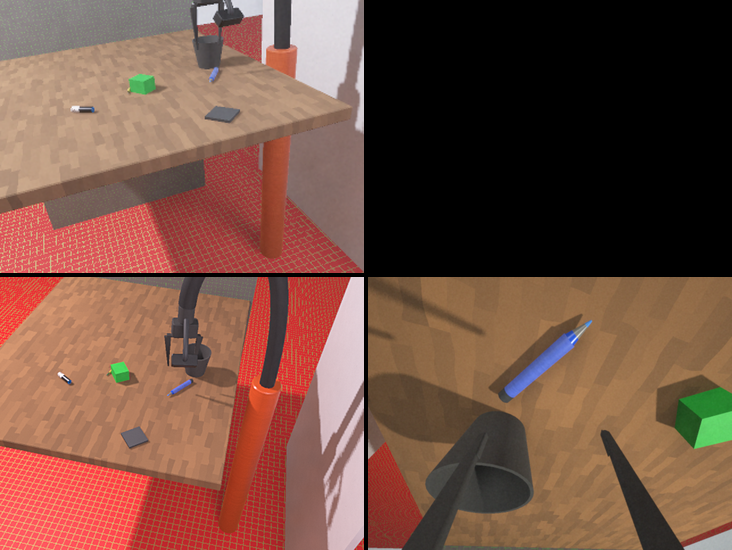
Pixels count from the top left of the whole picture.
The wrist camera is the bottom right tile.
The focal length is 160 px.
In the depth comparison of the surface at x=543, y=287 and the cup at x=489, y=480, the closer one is the surface at x=543, y=287.
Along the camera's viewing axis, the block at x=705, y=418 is 155 mm out.
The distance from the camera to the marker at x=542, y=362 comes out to 137 mm.
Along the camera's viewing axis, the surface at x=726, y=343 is 146 mm out.
